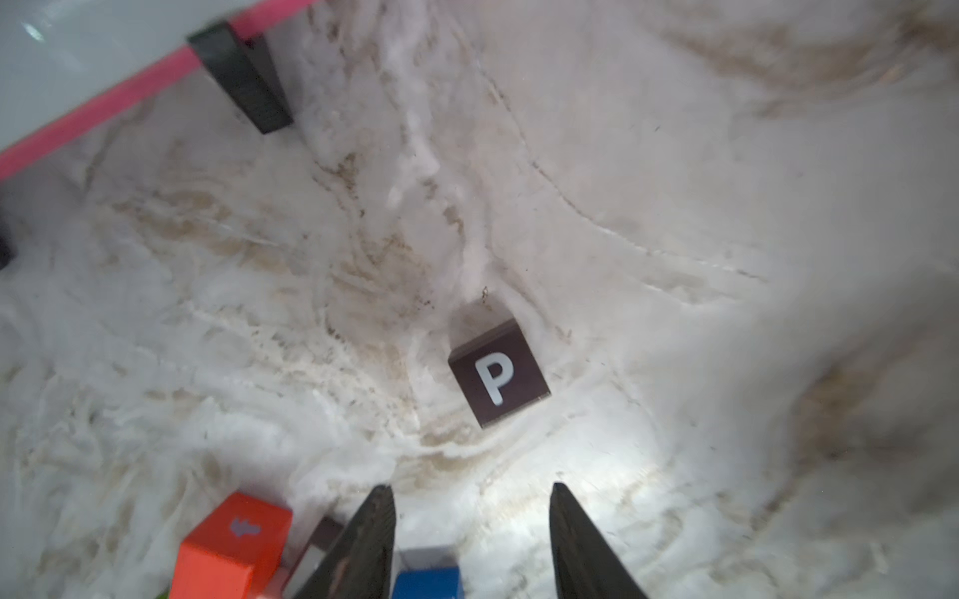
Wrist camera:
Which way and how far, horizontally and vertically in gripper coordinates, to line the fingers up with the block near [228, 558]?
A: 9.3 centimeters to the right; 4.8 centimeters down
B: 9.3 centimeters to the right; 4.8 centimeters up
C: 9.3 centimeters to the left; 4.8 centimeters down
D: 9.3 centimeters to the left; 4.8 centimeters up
C

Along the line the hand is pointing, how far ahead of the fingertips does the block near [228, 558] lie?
1.2 centimeters

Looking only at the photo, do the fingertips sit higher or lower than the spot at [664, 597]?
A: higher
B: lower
A

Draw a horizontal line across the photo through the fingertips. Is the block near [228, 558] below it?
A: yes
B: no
A

